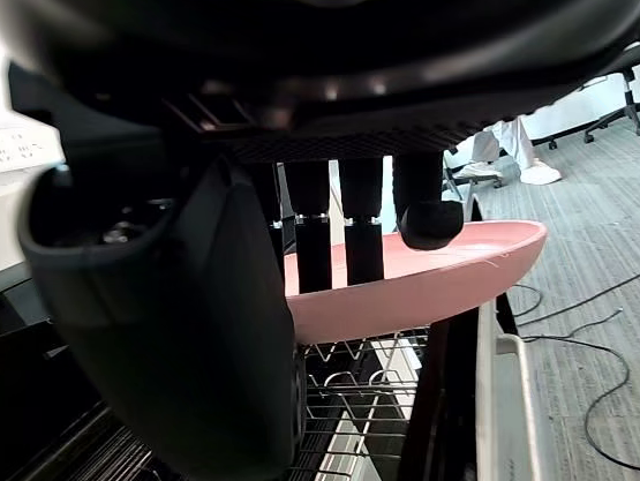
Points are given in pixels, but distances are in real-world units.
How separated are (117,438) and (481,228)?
1.048 feet

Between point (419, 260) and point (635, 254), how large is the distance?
141.7cm

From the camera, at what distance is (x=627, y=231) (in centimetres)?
130.7

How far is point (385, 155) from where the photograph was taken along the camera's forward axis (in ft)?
0.28

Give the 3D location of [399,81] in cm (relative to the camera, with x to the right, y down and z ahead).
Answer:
(1.1, -2.2, 4.8)

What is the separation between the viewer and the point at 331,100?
0.05 meters

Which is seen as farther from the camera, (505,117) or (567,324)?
(567,324)

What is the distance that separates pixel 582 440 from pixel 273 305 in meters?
0.92

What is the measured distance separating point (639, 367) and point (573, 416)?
21.9 centimetres

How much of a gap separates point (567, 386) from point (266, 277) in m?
1.02

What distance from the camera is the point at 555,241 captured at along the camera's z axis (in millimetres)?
1440

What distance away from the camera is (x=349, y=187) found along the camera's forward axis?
0.404 feet

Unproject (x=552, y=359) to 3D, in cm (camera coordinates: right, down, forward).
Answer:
(63.1, 32.3, 89.5)

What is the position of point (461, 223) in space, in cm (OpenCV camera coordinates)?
(4.8, -0.6, 11.4)

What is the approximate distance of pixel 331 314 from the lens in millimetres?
87

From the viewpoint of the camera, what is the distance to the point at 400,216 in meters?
0.12

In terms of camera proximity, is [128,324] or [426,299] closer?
[128,324]

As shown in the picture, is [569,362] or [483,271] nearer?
[483,271]

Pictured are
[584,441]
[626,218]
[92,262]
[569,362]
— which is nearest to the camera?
[92,262]

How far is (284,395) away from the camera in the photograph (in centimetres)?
6.5

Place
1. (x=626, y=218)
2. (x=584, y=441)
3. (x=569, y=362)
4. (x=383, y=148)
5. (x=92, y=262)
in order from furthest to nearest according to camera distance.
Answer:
(x=626, y=218), (x=569, y=362), (x=584, y=441), (x=383, y=148), (x=92, y=262)

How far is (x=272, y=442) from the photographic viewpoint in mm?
62

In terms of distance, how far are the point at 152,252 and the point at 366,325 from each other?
58 millimetres
